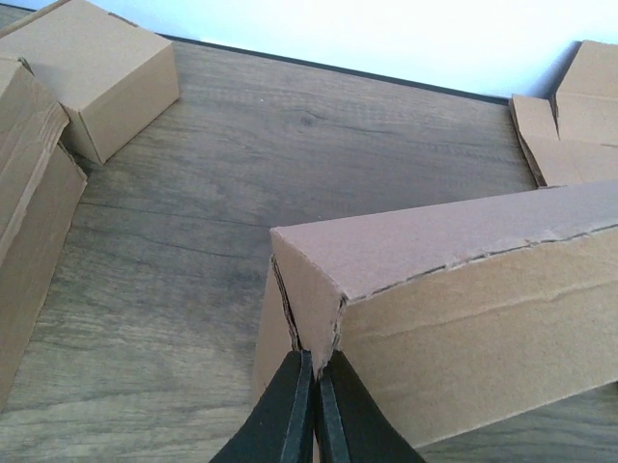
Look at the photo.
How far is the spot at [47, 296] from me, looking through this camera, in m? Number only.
0.267
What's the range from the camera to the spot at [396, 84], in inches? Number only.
18.3
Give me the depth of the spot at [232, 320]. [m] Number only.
0.284
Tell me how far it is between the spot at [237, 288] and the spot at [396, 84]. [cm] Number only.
32.6
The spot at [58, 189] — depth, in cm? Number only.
27.7
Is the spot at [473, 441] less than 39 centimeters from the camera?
Yes.
